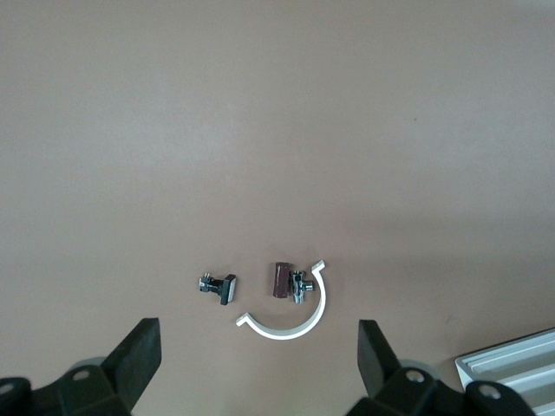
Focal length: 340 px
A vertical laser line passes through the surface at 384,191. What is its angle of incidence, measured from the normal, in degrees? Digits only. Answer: 0
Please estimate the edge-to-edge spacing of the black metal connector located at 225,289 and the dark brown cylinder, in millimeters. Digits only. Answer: 69
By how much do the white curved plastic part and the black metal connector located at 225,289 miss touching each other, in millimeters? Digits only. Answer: 38
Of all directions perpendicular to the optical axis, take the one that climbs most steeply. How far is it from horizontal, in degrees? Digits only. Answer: 7
